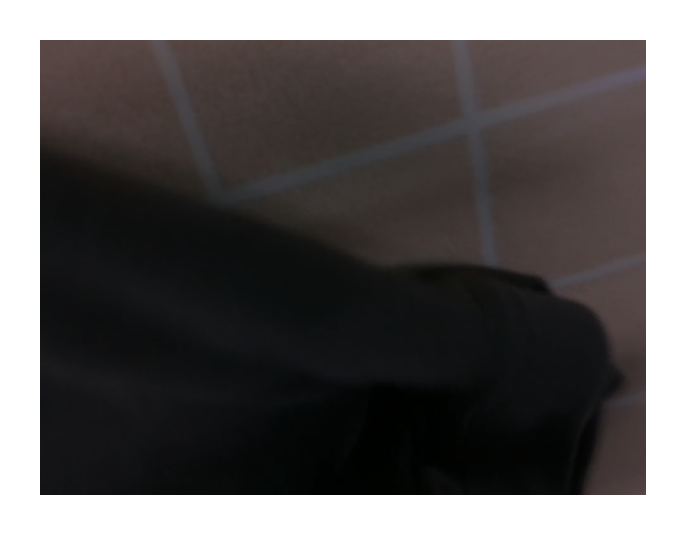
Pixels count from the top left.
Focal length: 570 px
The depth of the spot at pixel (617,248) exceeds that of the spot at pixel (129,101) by 2.5cm.
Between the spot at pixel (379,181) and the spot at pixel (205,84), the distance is 3.3cm.
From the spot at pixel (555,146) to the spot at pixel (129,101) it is 7.3cm.
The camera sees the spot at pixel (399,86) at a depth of 9.6cm.
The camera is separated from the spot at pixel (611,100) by 10.1cm.
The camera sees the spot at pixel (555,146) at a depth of 10.4cm.
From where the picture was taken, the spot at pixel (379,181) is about 10.3cm away.
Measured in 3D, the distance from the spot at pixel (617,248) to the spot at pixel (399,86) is 5.7cm.
